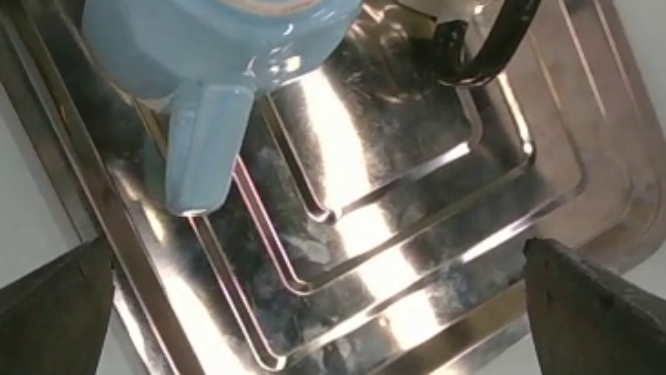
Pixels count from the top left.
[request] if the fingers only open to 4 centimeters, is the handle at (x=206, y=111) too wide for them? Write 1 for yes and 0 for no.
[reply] 0
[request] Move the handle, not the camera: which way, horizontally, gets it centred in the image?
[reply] right
